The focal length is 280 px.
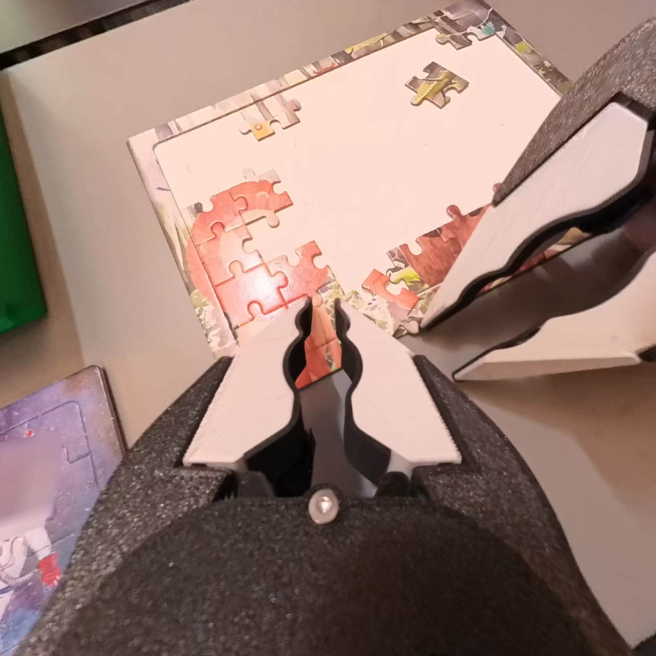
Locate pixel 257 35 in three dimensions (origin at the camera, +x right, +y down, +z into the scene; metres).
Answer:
(-0.058, -0.238, 0.224)

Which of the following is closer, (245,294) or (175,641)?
(175,641)

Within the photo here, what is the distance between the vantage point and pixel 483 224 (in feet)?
0.383

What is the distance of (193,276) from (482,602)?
0.182 m

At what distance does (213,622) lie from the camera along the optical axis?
39 millimetres

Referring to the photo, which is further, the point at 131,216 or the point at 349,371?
the point at 131,216

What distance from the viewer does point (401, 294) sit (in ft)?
0.531

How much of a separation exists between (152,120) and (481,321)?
0.268 m

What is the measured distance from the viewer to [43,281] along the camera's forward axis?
17.3 cm

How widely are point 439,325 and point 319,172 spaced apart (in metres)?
0.129

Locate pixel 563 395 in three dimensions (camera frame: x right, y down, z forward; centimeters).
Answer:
(12.3, 3.5, 14.3)

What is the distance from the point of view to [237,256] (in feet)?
0.567

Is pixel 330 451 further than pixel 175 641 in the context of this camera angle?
Yes

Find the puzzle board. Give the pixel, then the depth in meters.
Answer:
(355, 152), 0.190 meters

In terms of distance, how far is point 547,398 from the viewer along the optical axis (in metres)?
0.144

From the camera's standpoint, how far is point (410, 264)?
0.166m

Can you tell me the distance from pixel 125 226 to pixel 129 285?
44 millimetres

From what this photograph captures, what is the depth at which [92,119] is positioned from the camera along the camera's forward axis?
20.7cm
